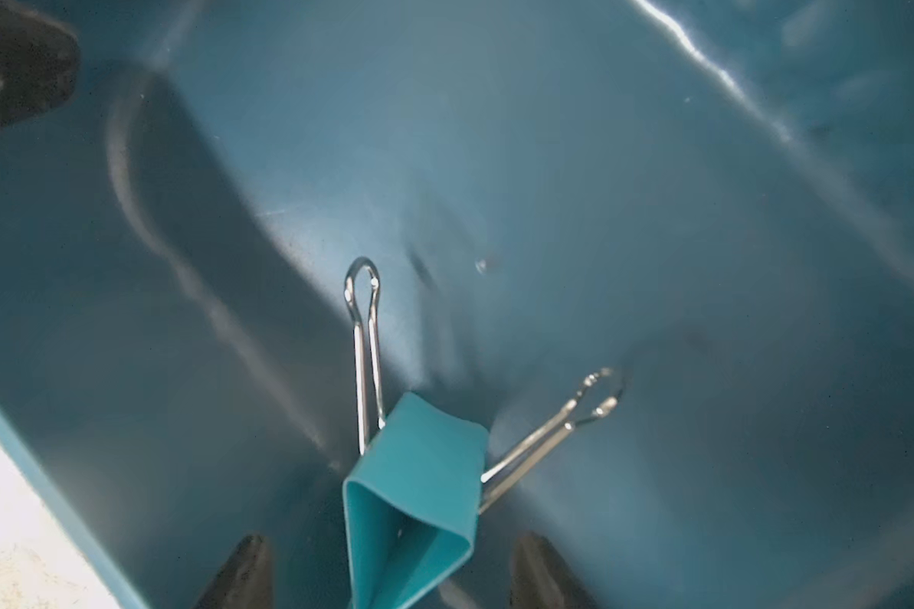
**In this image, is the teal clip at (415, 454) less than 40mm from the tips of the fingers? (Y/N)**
Y

